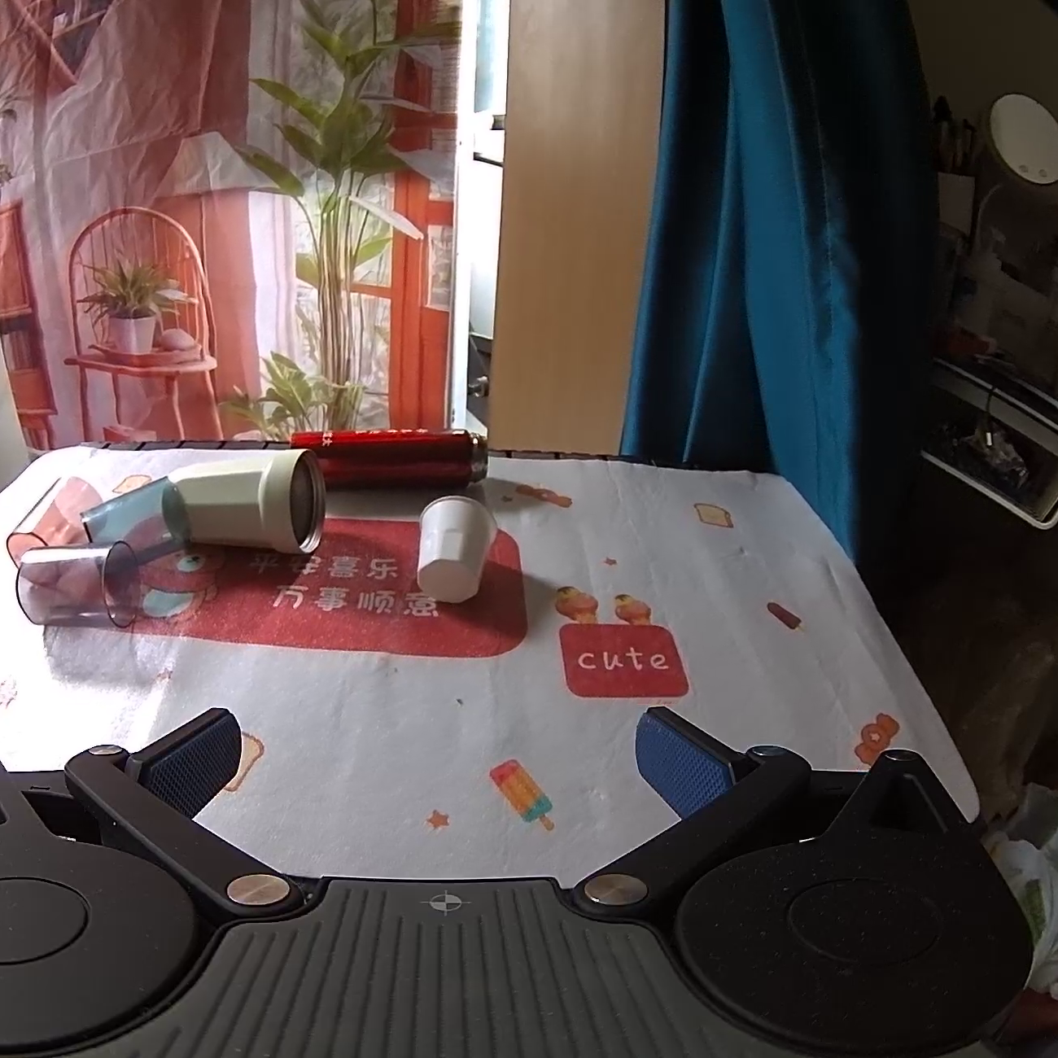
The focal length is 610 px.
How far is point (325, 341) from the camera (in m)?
1.034
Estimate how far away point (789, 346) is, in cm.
52.5
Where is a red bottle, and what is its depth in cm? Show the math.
Position in the image: (356, 456)
Opposite edges: (389, 430), (389, 487)
Size in the image = 487 − 430 = 57 px
Real size ≈ 5.8 cm
Depth = focal length × real size / size in the image = 610 × 5.8 / 57 = 62.1 cm
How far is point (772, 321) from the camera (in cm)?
53.6
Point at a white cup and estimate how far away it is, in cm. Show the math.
Position in the image: (460, 531)
Opposite edges: (455, 602), (459, 496)
Size in the image = √((459 − 455)² + (602 − 496)²) = 106 px
Real size ≈ 8.6 cm
Depth = focal length × real size / size in the image = 610 × 8.6 / 106 = 49.5 cm
